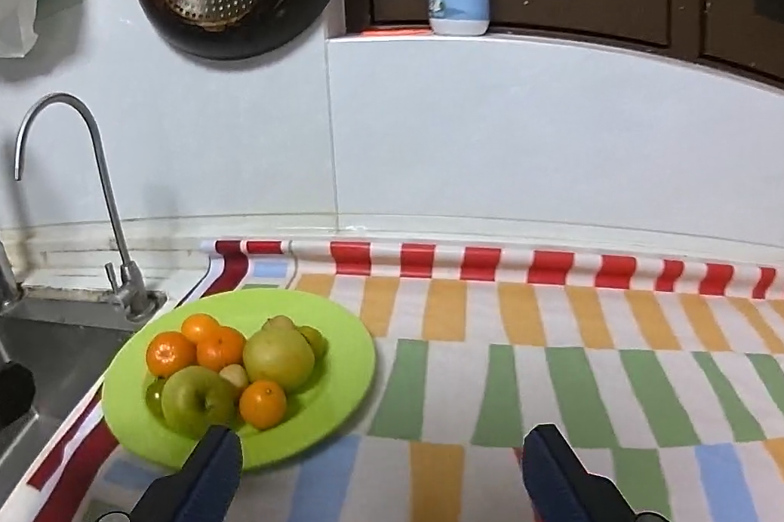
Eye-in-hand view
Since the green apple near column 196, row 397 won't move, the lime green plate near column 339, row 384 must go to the left in the image to meet it.
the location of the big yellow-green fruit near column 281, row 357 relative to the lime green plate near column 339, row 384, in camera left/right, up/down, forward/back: 3.8 cm to the left, 2.2 cm up and 1.9 cm back
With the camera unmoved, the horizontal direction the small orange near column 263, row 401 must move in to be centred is right.
